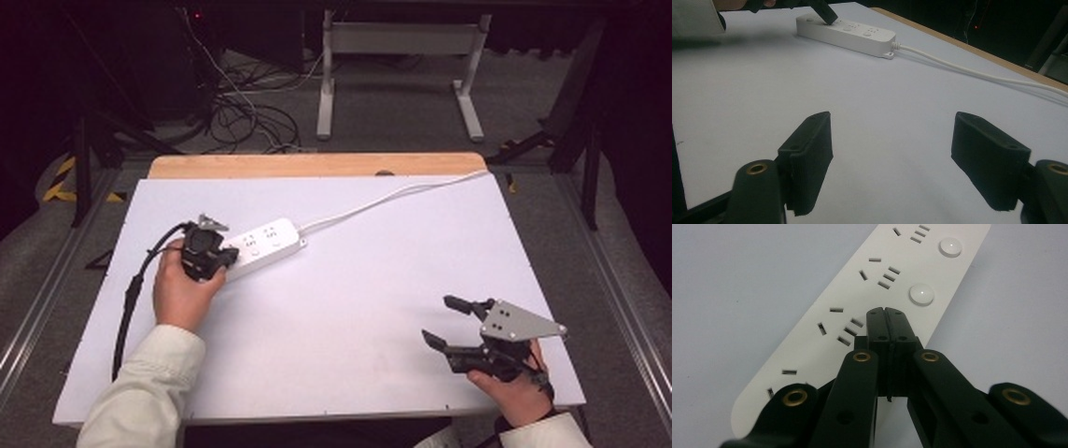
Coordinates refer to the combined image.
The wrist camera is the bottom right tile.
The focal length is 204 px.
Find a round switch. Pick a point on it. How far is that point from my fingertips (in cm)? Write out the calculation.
Where the fingertips would meet: at (878, 327), depth ~ 10.8 cm
Round switch: at (921, 294), depth ~ 12.5 cm
Forward = object depth - fingertip depth = 12.5 - 10.8 = 1.7 cm
Right of the fingertips ~ 2.7 cm
Down from the fingertips ~ -2.1 cm
Straight-line distance = sqrt(forward**2 + right**2 + down**2) = sqrt(1.7**2 + 2.7**2 + (-2.1)**2) = 3.8 cm
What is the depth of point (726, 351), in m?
0.142
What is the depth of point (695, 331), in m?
0.148
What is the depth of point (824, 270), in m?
0.166
